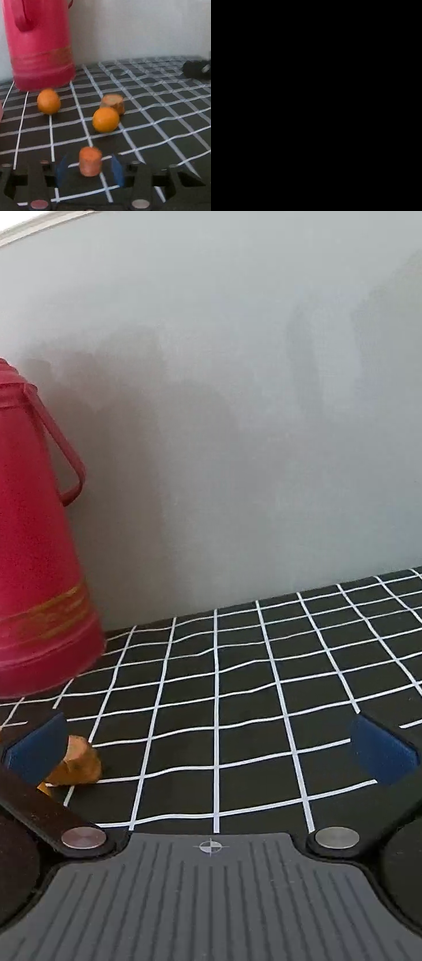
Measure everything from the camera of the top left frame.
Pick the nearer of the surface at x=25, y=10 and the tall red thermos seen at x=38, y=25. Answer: the surface at x=25, y=10
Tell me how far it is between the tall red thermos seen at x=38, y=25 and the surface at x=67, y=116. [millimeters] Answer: approx. 178 mm
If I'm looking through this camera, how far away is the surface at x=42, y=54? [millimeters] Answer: approx. 303 mm
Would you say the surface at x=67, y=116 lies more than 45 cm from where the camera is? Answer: no
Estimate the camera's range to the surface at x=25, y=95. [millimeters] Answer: approx. 314 mm
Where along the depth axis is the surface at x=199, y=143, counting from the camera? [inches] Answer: approx. 7.6 in
